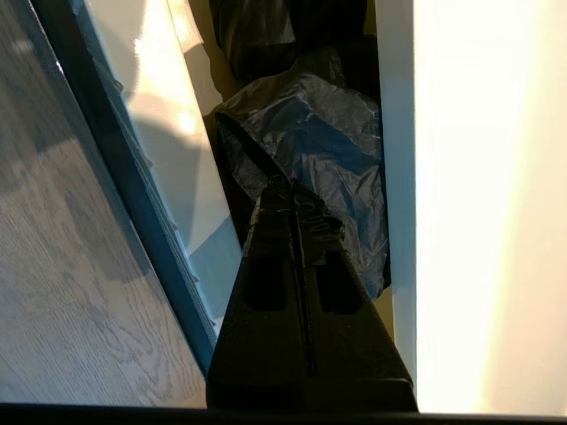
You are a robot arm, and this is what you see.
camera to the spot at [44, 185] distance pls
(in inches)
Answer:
It's 18.2 inches away.
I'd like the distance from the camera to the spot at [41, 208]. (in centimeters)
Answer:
The depth is 47.1 centimeters.
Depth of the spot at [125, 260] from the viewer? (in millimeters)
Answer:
The depth is 554 millimeters.
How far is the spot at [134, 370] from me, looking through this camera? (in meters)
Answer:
Close to 0.641 meters.
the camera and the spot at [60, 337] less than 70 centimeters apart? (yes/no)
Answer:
Yes
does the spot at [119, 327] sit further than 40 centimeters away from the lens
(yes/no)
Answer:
Yes
